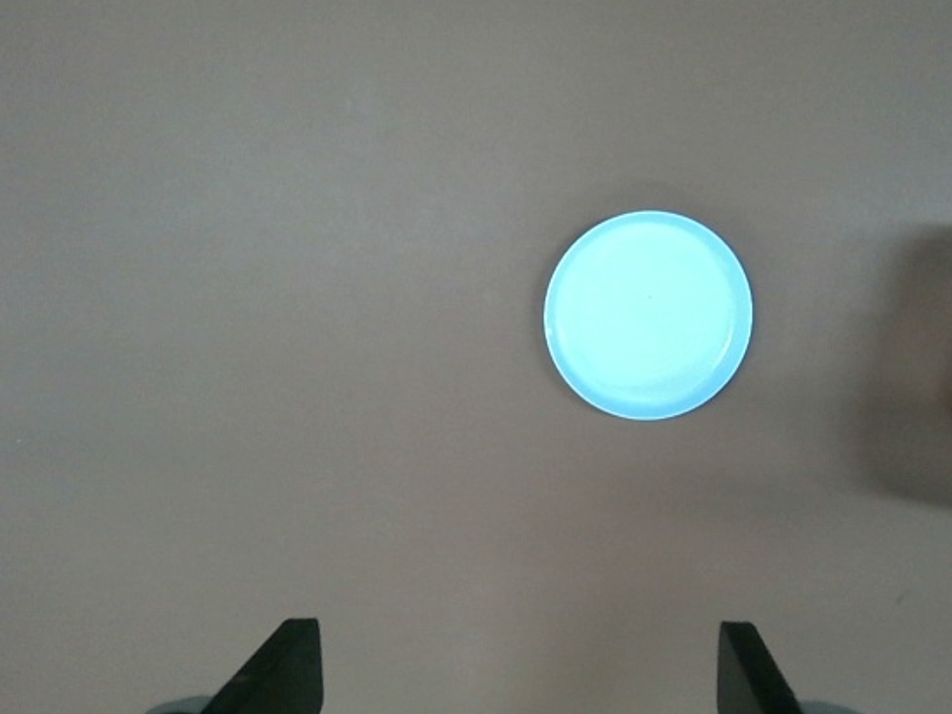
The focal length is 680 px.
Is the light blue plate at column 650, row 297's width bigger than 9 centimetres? Yep.
